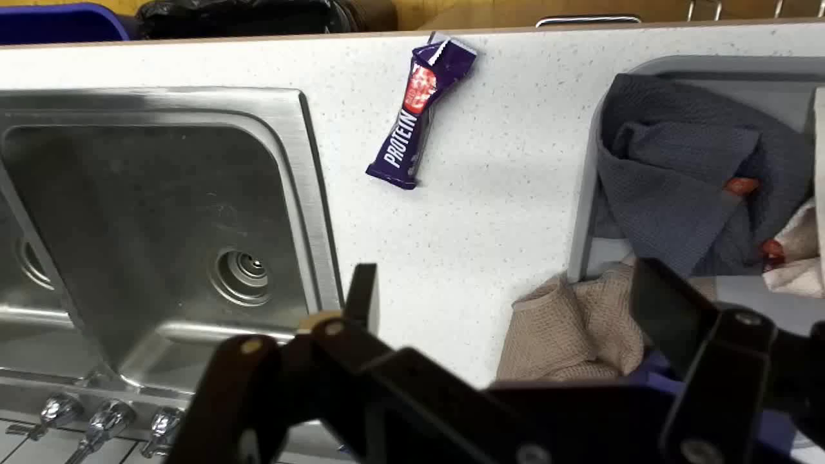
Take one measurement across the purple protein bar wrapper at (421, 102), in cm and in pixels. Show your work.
Real size ≈ 14.2 cm
Endpoints: (384, 180), (452, 38)
Size in the image = √((452 - 384)² + (180 - 38)²) = 157 px
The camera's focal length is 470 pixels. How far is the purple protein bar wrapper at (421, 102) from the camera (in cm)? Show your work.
Depth = focal length · real size / size in the image = 470 · 14.2 / 157 = 42.5 cm
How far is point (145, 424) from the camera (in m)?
0.74
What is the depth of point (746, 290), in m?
0.45
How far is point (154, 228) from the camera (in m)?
0.73
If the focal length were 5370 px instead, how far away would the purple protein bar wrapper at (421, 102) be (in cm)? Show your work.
Depth = focal length · real size / size in the image = 5370 · 14.2 / 157 = 485.7 cm
